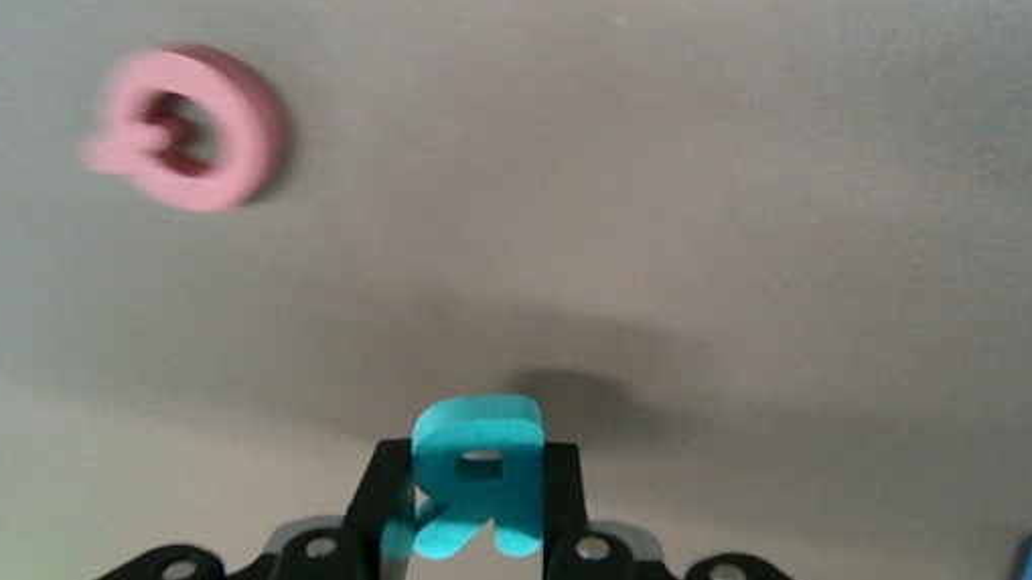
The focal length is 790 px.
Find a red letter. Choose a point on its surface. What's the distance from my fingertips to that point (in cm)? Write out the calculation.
Where the fingertips would meet: pixel (476, 512), depth ≈ 16.4 cm
Red letter: pixel (185, 126), depth ≈ 15.6 cm
Forward = object depth - fingertip depth = 15.6 - 16.4 = -0.8 cm
Right of the fingertips ≈ -5.7 cm
Down from the fingertips ≈ -8.0 cm
Total distance = √(forward² + right² + down²) = √((-0.8)² + (-5.7)² + (-8.0)²) = 9.9 cm
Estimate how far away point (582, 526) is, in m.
0.13
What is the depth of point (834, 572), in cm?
17.9
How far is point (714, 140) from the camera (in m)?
0.14
